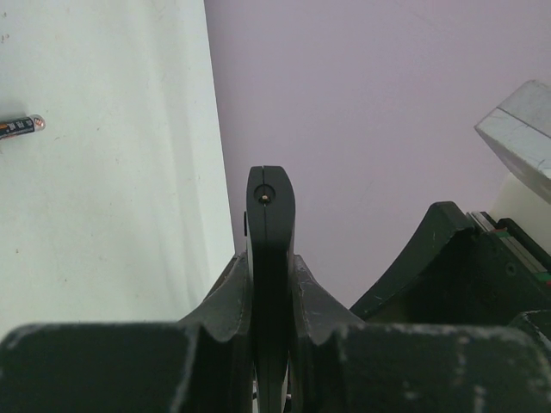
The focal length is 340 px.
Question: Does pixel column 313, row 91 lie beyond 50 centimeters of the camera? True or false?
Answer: true

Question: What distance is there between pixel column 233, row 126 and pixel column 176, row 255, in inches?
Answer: around 15.6 inches

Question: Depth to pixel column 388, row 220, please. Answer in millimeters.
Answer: around 748 millimeters

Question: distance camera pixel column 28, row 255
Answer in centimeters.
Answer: around 19.6 centimeters

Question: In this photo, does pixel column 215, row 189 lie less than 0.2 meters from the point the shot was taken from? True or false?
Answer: false

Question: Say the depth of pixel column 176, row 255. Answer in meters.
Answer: around 0.407 meters

